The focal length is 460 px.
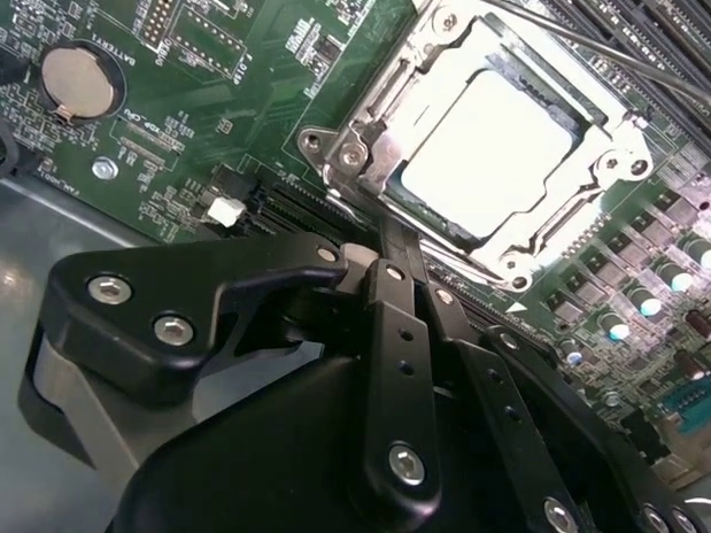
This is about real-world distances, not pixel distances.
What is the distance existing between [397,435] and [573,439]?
49 mm

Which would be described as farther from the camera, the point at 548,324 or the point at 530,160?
the point at 548,324

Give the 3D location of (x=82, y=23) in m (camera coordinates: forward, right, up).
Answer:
(0.130, -0.079, 0.070)

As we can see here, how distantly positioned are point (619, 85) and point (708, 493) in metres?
0.173

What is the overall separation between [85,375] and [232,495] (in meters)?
0.031

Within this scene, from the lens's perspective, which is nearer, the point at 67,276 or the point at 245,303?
the point at 67,276

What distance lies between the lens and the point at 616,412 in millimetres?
217

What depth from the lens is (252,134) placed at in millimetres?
147

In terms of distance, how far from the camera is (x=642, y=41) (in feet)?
0.432

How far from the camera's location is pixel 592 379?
0.204m

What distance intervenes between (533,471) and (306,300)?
0.060 metres

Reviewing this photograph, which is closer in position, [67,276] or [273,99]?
[67,276]

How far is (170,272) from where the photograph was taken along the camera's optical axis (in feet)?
0.268

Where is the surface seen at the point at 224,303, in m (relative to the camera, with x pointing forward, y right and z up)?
(0.087, -0.025, -0.007)

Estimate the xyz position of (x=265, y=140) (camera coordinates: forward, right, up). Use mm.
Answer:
(148, -29, 41)

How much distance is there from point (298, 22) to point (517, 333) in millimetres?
138

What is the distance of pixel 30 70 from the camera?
137 mm

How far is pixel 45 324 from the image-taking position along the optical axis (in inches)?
2.74

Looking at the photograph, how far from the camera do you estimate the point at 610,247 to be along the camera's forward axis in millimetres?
168

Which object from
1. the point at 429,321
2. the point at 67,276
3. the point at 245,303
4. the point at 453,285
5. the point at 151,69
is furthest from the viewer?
the point at 453,285

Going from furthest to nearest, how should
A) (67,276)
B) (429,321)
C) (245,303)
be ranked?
(429,321) > (245,303) > (67,276)

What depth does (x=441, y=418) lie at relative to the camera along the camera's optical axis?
0.279 ft

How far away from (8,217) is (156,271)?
10.5 centimetres
